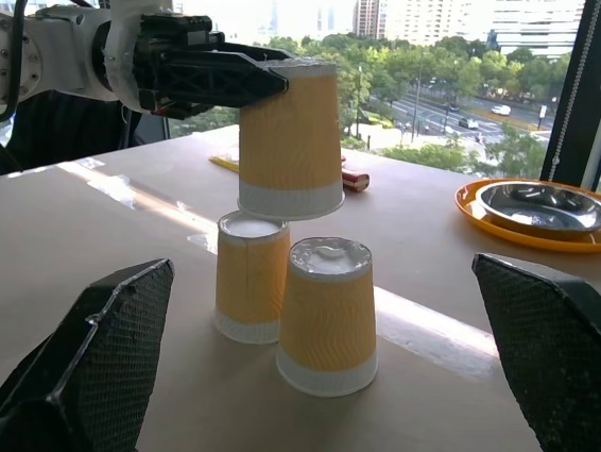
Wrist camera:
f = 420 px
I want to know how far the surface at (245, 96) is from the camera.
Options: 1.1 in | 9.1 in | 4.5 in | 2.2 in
9.1 in
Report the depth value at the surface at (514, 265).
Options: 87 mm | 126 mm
87 mm
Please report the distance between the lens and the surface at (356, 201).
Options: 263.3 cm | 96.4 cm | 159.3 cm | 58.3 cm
58.3 cm
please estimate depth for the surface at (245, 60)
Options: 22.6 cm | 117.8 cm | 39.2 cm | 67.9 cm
22.6 cm
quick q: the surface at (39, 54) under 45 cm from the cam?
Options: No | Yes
Yes
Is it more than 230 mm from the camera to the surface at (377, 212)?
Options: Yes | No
Yes
